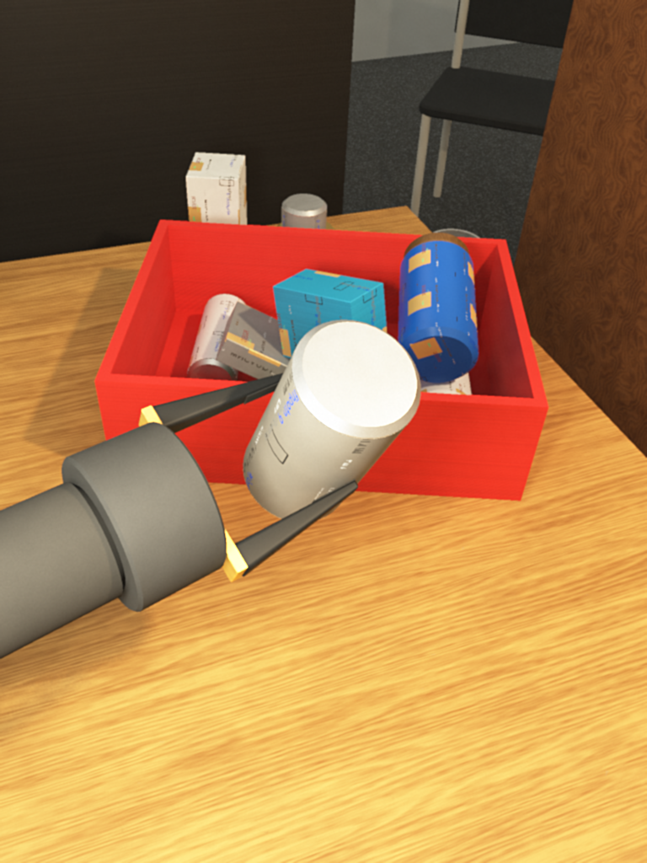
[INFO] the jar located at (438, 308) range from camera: 76 centimeters
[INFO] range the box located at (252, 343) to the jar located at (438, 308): 19 centimeters
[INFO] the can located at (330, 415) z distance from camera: 37 centimeters
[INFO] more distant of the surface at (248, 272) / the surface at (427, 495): The surface at (248, 272)
